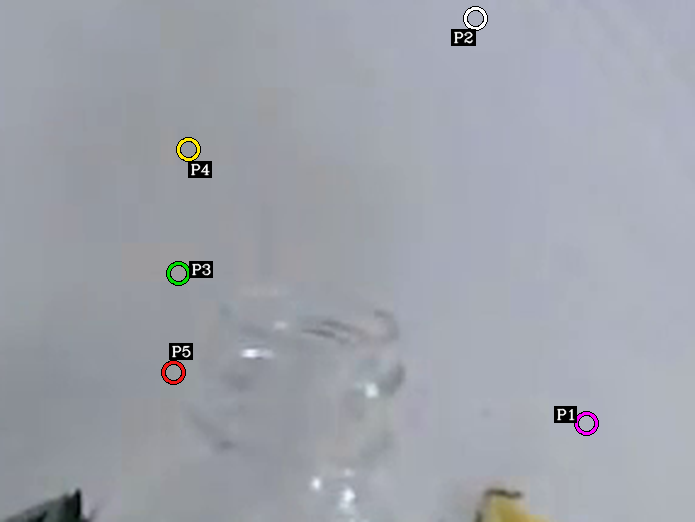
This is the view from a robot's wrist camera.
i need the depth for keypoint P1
21.3 cm.
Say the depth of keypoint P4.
22.7 cm.
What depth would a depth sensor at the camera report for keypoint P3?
21.7 cm.
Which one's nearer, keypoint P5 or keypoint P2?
Keypoint P5.
